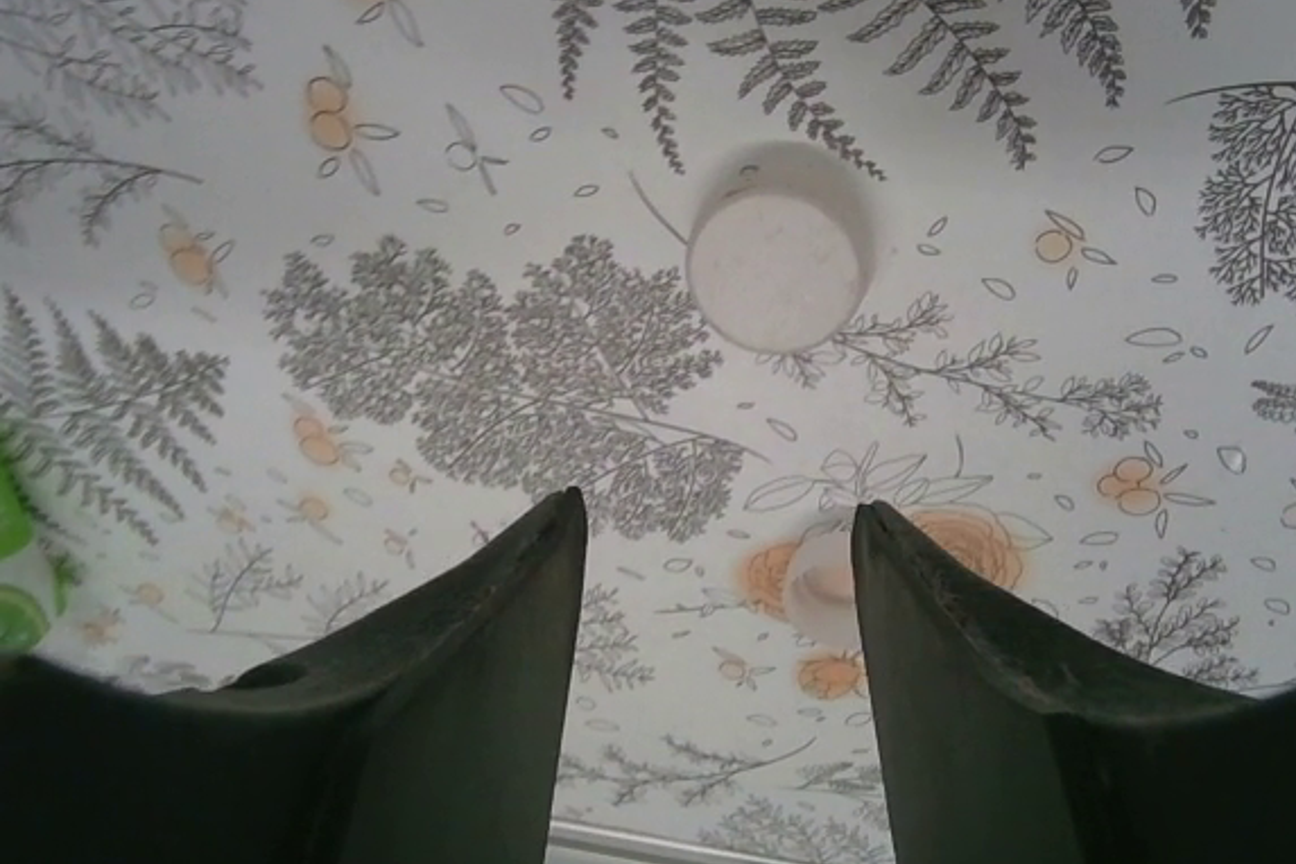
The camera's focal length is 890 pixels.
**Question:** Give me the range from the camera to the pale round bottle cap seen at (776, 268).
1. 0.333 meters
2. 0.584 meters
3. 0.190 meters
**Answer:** 3

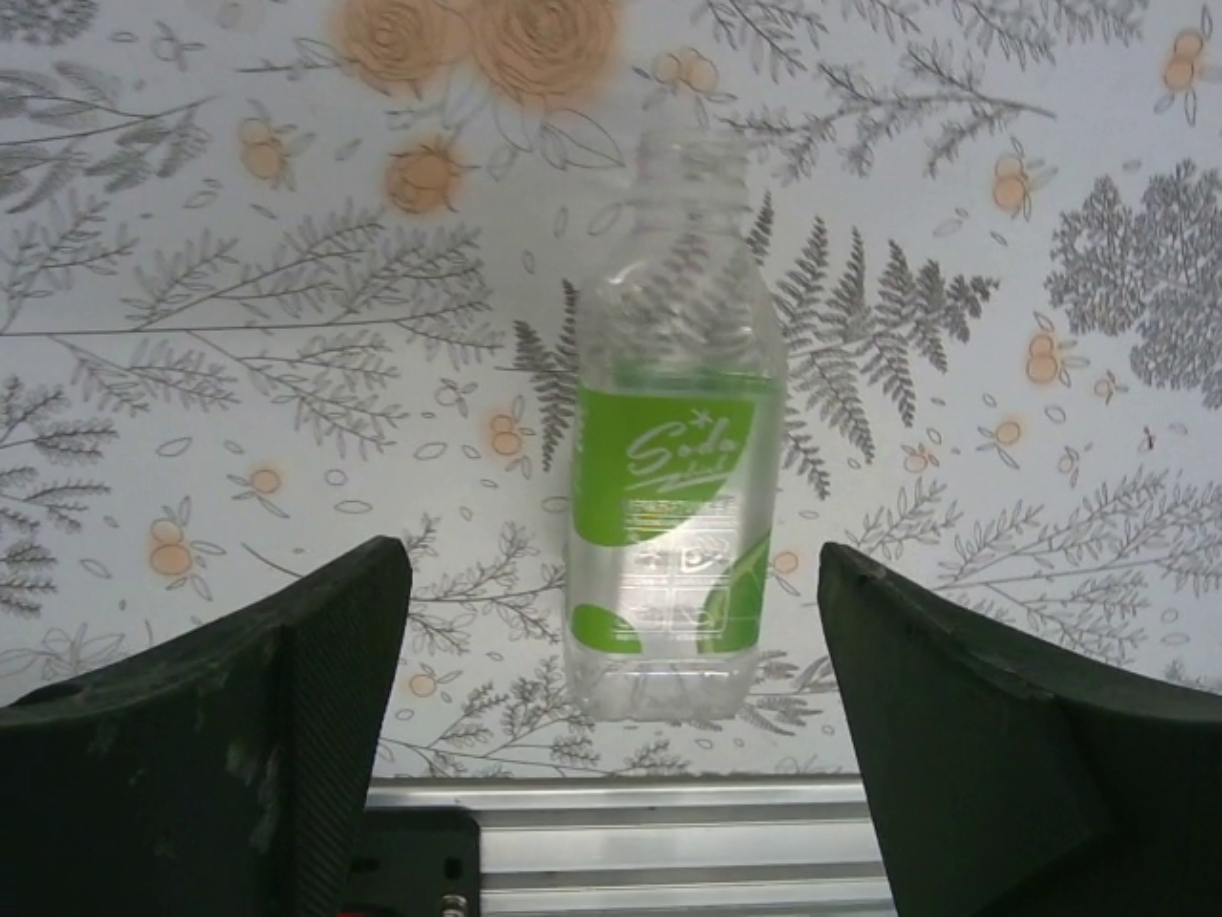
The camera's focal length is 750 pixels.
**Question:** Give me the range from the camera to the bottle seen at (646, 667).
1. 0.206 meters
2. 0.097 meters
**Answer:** 1

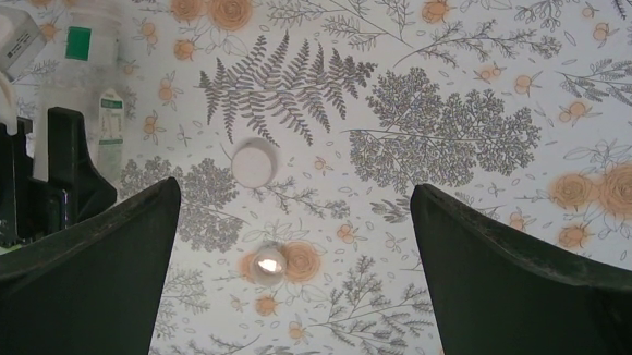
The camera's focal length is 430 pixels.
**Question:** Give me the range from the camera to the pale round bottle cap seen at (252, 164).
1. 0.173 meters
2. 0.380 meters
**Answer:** 2

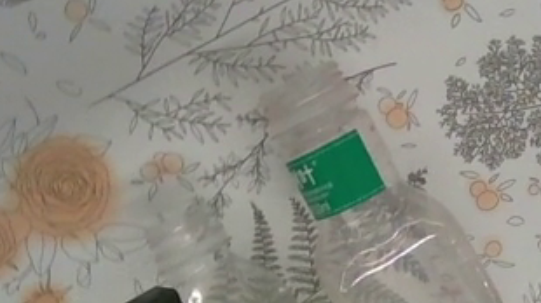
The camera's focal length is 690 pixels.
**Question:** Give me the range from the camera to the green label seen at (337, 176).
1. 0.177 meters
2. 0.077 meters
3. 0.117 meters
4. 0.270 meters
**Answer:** 4

